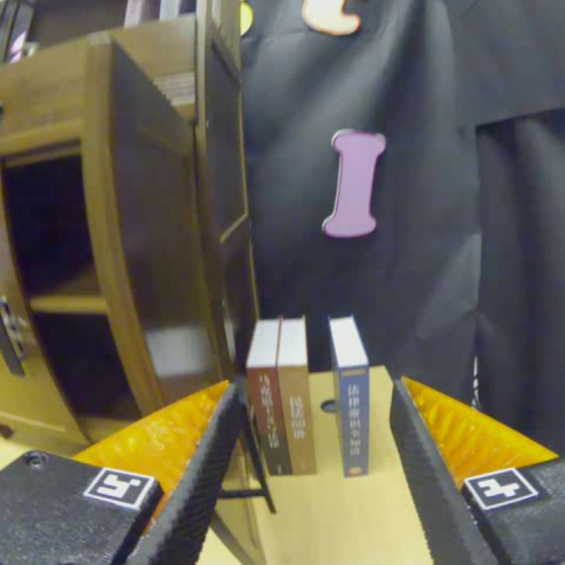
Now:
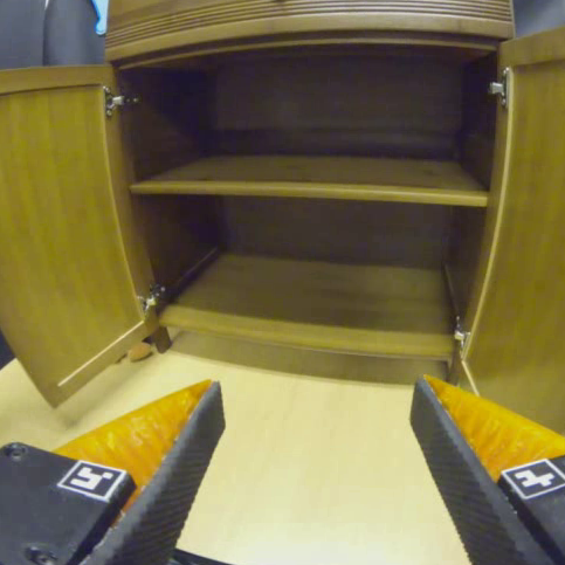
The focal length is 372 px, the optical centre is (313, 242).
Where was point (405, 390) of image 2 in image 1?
hidden
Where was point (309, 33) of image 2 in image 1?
[14, 150]
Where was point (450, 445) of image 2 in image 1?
on the gripper
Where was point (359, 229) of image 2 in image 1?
hidden
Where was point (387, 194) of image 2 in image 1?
[94, 304]
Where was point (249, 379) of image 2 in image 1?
hidden
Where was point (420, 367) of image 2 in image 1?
hidden
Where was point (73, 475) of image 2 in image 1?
on the gripper
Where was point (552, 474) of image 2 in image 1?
on the gripper
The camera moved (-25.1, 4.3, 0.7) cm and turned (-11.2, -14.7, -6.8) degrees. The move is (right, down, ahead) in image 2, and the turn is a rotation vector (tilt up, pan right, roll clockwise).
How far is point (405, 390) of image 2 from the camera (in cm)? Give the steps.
Same point in image 1: hidden, so can't triangulate
Depth ~ 58.2 cm
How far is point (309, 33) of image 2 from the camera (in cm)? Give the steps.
Same point in image 1: (14, 150)
Lens distortion: too large to triangulate
Depth ~ 37.9 cm
